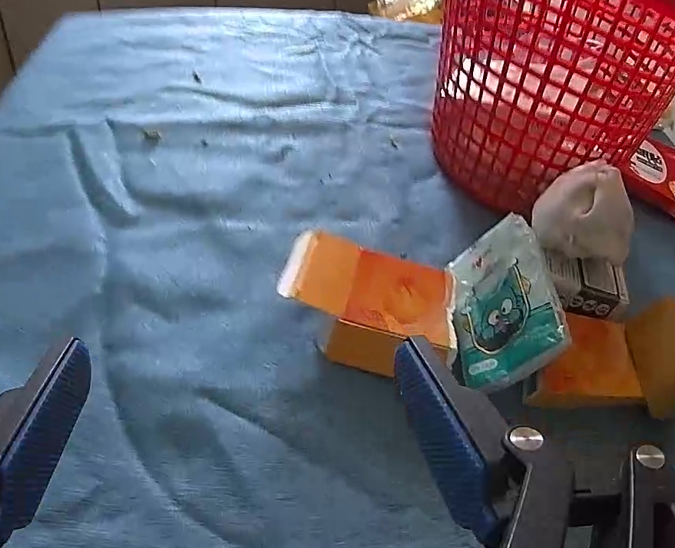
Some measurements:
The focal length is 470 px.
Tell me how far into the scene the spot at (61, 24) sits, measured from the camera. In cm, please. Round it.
about 39 centimetres
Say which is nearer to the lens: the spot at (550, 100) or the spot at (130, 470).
the spot at (130, 470)
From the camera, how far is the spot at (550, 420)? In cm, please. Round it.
about 22 centimetres
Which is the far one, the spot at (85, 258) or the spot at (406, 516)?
the spot at (85, 258)
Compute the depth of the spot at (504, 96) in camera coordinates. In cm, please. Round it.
about 24 centimetres
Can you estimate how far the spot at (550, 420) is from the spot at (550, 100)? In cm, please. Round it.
about 17 centimetres
